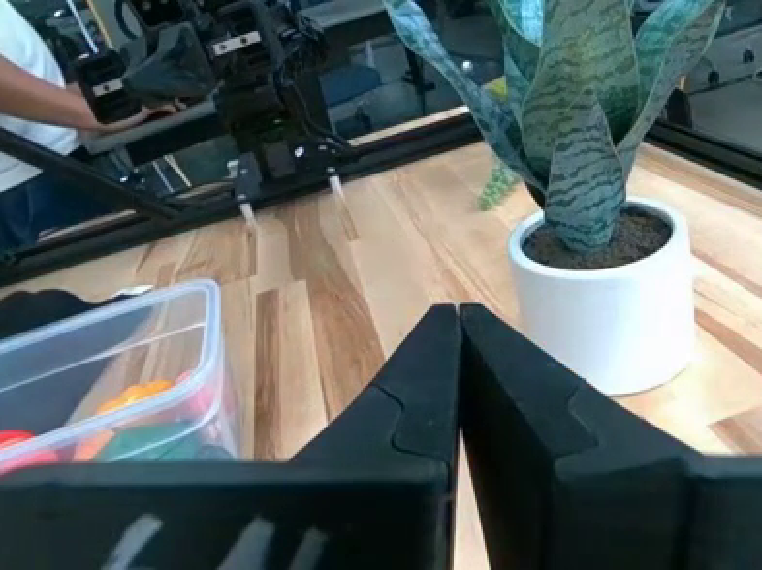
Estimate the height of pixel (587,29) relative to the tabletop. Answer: It's 0.193 m up.
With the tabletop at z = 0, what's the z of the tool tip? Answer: I'd estimate 0.179 m.
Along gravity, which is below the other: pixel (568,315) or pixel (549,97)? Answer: Pixel (568,315) is lower.
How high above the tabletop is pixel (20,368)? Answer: Its height is 0.072 m.
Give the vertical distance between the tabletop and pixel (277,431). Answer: Its height is 0.000 m.
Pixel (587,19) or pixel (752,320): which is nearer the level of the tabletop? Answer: It's pixel (752,320).
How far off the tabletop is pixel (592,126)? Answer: Its height is 0.148 m.
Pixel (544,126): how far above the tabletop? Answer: Its height is 0.148 m.
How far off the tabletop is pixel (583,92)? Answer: Its height is 0.165 m.
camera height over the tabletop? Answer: The camera is at 0.242 m.
